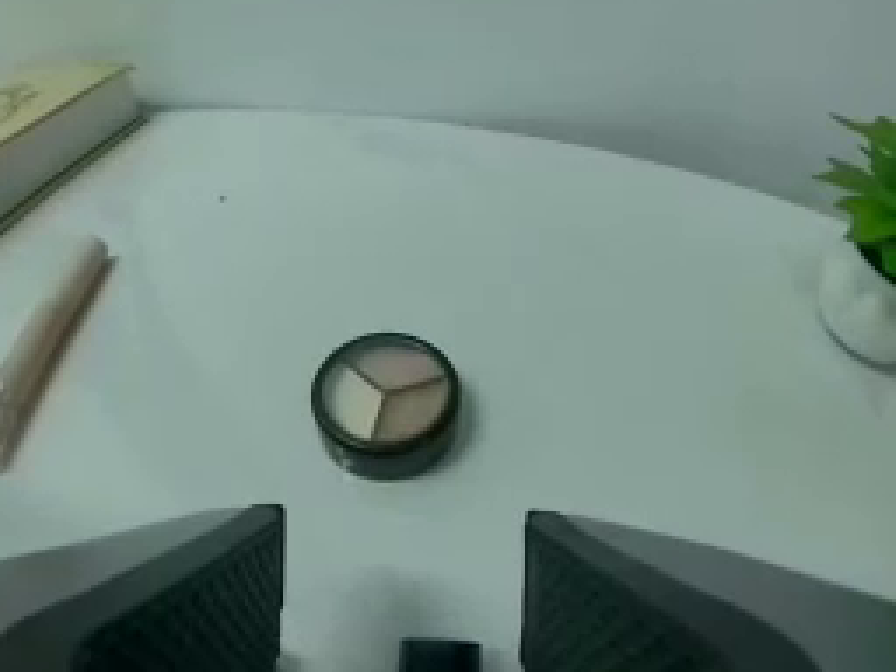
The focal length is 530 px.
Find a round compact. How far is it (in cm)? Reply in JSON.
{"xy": [386, 393], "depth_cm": 17.1}
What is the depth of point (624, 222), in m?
0.267
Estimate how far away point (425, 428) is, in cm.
16.1
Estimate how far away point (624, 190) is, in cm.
28.8
